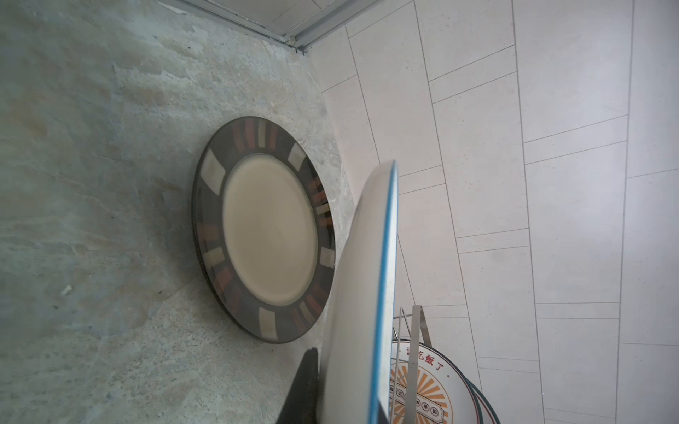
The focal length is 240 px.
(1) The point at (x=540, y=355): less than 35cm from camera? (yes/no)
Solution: No
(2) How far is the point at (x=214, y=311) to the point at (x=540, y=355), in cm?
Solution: Straight line: 74cm.
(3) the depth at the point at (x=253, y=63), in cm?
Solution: Its depth is about 30cm.
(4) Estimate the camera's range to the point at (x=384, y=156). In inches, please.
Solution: About 21in from the camera.
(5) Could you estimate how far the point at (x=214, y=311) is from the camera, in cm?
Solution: That's 20cm.
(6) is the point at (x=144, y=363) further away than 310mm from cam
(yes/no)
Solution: No
